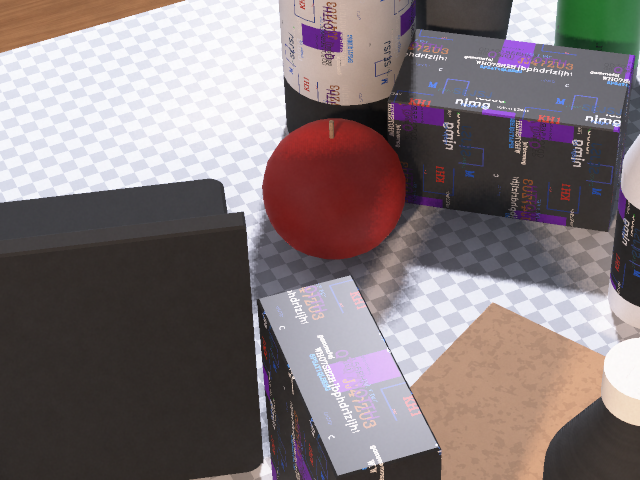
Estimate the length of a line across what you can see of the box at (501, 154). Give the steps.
True size ≈ 9.7 cm
Edge pixels: (494, 215), (516, 41)
Apparent size = √((516 - 494)² + (215 - 41)²) = 175 px
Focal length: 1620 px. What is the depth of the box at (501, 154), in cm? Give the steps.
Depth = focal length · true size / apparent size = 1620 · 9.7 / 175 = 89.8 cm
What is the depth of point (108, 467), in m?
0.734
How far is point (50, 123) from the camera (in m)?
0.964
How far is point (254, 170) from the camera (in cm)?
92.4
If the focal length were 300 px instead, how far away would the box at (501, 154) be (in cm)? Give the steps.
Depth = focal length · true size / apparent size = 300 · 9.7 / 175 = 16.6 cm
